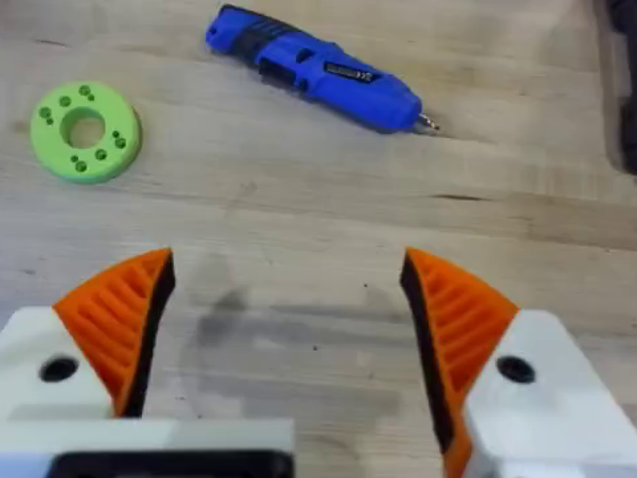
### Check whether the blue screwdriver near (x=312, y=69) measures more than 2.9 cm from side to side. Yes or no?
yes

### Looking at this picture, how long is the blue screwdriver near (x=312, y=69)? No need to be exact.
24 cm

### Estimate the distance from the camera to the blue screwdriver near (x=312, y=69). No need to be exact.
43 cm

